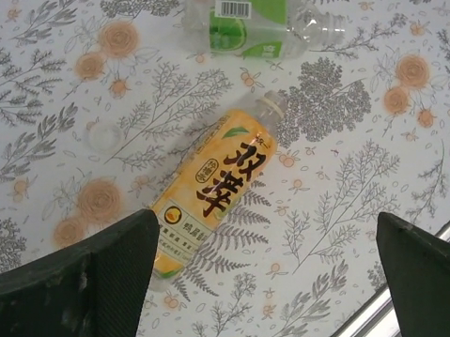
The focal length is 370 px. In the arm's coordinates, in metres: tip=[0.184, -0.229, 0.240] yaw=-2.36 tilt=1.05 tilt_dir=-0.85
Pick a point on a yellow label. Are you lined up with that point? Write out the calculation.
Yellow label: at (233, 154)
Spot straight below the gripper: (243, 230)
Gap right in the picture: about -0.012 m
Gap up in the picture: about 0.065 m
Picture right, in the arm's axes = (cos(yaw), sin(yaw)) = (cos(-2.36), sin(-2.36)) = (-0.710, -0.704)
Picture up, in the arm's axes = (-sin(yaw), cos(yaw)) = (0.704, -0.710)
Move = gap right * picture right + gap up * picture up = -0.012 * (-0.710, -0.704) + 0.065 * (0.704, -0.710) = (0.054, -0.038) m
Goal = tip + move = (0.184, -0.229) + (0.054, -0.038) = (0.238, -0.267) m
Distance to move = sqrt(0.054^2 + (-0.038)^2) = 0.066 m
Lined up (within 0.02 m)? 0.066 >= 0.02, so no
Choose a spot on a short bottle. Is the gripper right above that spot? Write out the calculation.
Short bottle: at (262, 22)
Spot straight below the gripper: (243, 230)
Gap right in the picture: about 0.014 m
Gap up in the picture: about 0.193 m
Picture right, in the arm's axes = (cos(yaw), sin(yaw)) = (cos(-2.36), sin(-2.36)) = (-0.710, -0.704)
Picture up, in the arm's axes = (-sin(yaw), cos(yaw)) = (0.704, -0.710)
Move = gap right * picture right + gap up * picture up = 0.014 * (-0.710, -0.704) + 0.193 * (0.704, -0.710) = (0.126, -0.147) m
Goal = tip + move = (0.184, -0.229) + (0.126, -0.147) = (0.310, -0.376) m
Distance to move = sqrt(0.126^2 + (-0.147)^2) = 0.194 m
Lined up (within 0.02 m)? 0.194 >= 0.02, so no
